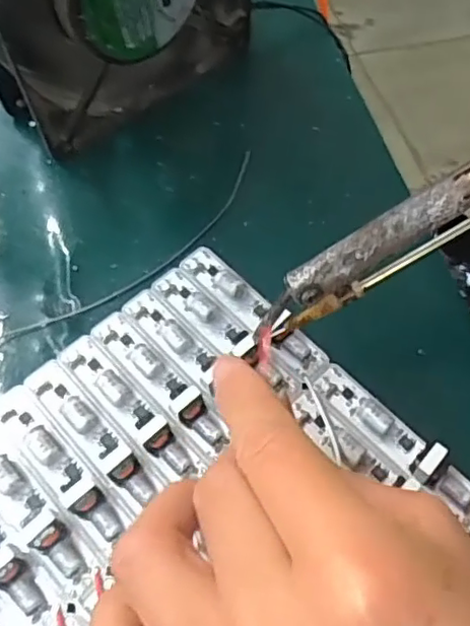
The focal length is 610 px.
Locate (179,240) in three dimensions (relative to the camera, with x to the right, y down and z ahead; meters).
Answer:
(-0.024, -0.032, 0.264)

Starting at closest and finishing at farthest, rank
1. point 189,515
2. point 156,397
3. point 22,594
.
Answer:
1. point 189,515
2. point 22,594
3. point 156,397

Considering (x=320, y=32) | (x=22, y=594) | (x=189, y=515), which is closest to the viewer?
(x=189, y=515)

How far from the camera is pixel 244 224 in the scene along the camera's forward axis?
270 mm

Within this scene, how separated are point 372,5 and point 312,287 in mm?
1464

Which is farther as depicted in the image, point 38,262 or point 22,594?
point 38,262

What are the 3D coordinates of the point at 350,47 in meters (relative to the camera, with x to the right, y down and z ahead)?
(0.276, -0.634, 1.398)

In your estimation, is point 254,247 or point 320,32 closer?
point 254,247

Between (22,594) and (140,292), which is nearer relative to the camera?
(22,594)

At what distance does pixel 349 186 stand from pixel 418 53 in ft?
4.212

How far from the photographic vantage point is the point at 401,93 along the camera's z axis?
1.298 meters

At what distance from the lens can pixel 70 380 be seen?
0.235 meters

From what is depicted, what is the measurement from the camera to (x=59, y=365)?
0.783ft

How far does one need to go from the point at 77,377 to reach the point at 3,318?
41 mm

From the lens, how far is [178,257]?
0.855 ft

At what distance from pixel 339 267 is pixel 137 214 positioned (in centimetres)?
11.2

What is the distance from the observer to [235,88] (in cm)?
30.6

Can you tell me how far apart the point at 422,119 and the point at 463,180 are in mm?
1193

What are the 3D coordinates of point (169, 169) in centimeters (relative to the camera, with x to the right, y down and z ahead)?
(-3.0, -6.7, 28.2)

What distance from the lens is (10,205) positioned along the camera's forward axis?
0.272m

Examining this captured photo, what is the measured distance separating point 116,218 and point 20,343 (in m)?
0.066

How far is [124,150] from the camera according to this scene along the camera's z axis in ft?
0.932

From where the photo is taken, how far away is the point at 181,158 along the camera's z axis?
0.933ft
